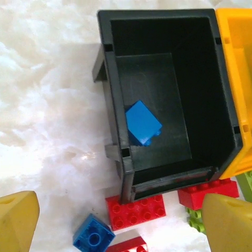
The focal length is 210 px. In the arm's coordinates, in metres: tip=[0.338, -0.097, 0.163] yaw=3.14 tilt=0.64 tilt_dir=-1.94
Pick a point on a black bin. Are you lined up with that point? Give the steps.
Black bin: pixel (156, 14)
Where the gripper would land if lowered vertically: (87, 175)
Error right in the picture ≈ 0.052 m
Error up in the picture ≈ 0.152 m
Picture right, in the arm's axes = (cos(yaw), sin(yaw)) = (cos(3.14), sin(3.14)) = (-1.000, 0.002)
Picture up, in the arm's axes = (-sin(yaw), cos(yaw)) = (-0.002, -1.000)
Move = error right * picture right + error up * picture up = 0.052 * (-1.000, 0.002) + 0.152 * (-0.002, -1.000) = (-0.052, -0.152) m
Target = tip + move = (0.338, -0.097) + (-0.052, -0.152) = (0.286, -0.249) m
Length of the move = sqrt((-0.052)^2 + (-0.152)^2) = 0.161 m
Lined up (within 0.02 m)? 0.161 >= 0.02, so no
